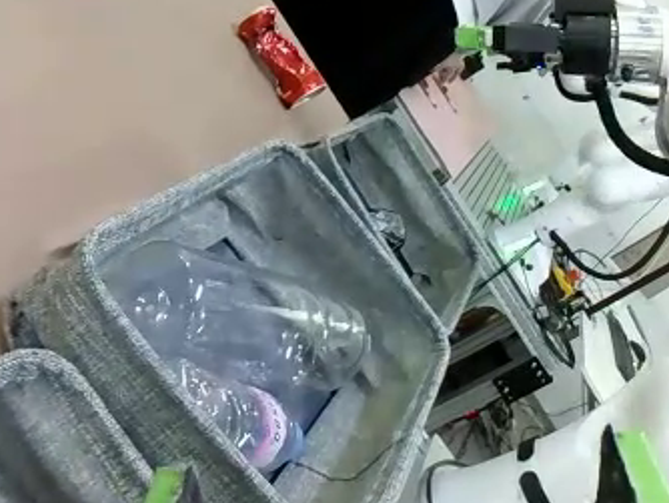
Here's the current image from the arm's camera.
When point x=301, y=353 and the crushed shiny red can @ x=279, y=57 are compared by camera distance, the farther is the crushed shiny red can @ x=279, y=57.
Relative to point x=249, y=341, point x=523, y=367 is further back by 1.37m.
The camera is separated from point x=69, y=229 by 0.46m.
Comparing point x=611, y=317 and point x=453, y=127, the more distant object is point x=611, y=317.
